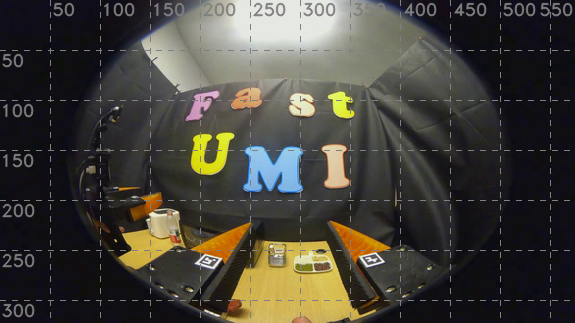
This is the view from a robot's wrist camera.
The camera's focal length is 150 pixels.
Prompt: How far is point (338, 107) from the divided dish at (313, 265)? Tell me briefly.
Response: About 45.2in, straight-line.

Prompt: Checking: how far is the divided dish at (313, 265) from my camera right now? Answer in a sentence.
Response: The divided dish at (313, 265) sits about 17.5in away.

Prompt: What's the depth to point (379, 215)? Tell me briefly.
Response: Approximately 28.9in.

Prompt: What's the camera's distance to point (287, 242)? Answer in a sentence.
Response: It's 28.6in away.

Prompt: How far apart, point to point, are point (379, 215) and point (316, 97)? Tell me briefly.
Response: roughly 42.3in

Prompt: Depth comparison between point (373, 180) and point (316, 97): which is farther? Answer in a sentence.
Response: Point (316, 97) is further away.

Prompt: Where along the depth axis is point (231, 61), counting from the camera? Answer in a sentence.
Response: It's 61.4in away.

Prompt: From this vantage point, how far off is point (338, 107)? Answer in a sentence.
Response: That's 39.2in.

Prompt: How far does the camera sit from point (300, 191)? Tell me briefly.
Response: Roughly 32.3in.

